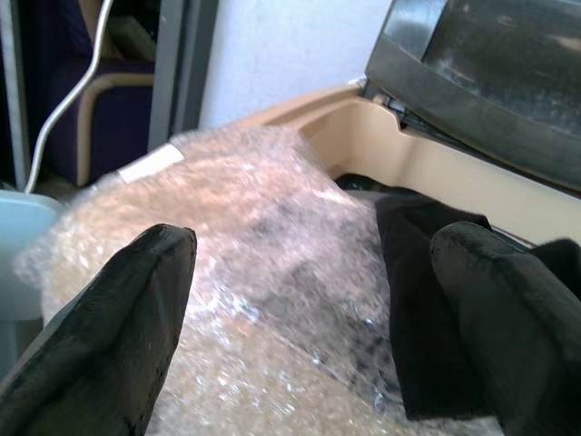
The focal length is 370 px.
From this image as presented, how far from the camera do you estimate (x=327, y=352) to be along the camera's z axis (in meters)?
0.139

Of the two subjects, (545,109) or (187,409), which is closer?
(187,409)

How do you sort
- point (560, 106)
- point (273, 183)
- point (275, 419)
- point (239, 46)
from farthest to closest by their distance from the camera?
point (239, 46)
point (560, 106)
point (273, 183)
point (275, 419)

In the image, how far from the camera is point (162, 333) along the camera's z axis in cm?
7.8

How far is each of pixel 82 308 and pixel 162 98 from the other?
2.589 feet

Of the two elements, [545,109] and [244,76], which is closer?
[545,109]

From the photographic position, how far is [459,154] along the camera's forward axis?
0.463 metres

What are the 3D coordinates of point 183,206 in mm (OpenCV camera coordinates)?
(-54, -3, 190)

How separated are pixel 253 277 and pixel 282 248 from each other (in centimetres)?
2.1

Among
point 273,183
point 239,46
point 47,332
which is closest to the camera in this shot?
point 47,332

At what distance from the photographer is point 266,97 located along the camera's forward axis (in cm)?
75.0

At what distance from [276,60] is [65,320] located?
2.376ft

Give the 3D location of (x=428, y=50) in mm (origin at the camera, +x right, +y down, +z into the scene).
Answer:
(168, -193, 437)

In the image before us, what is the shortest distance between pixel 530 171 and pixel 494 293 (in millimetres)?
438

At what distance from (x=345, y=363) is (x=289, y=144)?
0.141 metres

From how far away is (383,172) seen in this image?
49.5 cm

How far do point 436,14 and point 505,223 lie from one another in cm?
27.3

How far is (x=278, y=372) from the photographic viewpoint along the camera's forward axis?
0.144 m

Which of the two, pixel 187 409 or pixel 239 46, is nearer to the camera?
pixel 187 409

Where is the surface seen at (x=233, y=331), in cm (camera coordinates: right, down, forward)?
(-2.2, 4.9, 15.0)

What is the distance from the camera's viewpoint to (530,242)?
1.539 feet

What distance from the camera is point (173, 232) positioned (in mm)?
92

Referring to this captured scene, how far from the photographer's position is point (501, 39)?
16.42 inches
